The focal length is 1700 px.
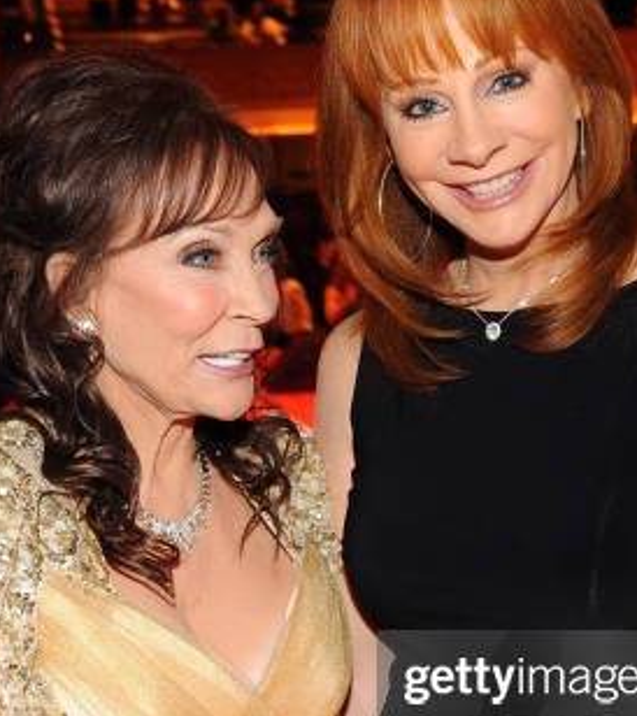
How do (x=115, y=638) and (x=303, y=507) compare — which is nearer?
(x=115, y=638)

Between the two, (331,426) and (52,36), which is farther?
(52,36)

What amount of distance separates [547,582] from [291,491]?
11.3 inches

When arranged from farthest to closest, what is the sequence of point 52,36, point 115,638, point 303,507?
point 52,36, point 303,507, point 115,638

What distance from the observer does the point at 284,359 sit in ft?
23.0

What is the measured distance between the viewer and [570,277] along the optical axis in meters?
1.60

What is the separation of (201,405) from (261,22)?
8460 mm

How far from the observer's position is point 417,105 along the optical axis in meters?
1.55

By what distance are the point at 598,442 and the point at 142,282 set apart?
0.45 metres

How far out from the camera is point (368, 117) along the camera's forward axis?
1663 millimetres

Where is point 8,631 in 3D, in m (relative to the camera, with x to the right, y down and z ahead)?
(-0.25, 0.22, 1.34)

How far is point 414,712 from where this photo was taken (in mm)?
1677

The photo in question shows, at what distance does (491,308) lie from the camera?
168cm

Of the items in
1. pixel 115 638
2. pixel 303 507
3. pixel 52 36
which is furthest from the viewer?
pixel 52 36

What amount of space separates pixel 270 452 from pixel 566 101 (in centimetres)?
46

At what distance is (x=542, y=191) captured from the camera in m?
1.55

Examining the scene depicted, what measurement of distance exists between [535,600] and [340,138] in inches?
19.3

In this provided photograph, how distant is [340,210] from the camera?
1.74m

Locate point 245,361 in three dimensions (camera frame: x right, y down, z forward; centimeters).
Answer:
(-6, 0, 150)

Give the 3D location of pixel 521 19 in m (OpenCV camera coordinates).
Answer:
(0.18, -0.29, 1.50)

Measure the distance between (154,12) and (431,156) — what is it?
876 cm

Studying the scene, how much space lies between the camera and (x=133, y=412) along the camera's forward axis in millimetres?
1547

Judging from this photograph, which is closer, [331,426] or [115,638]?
[115,638]
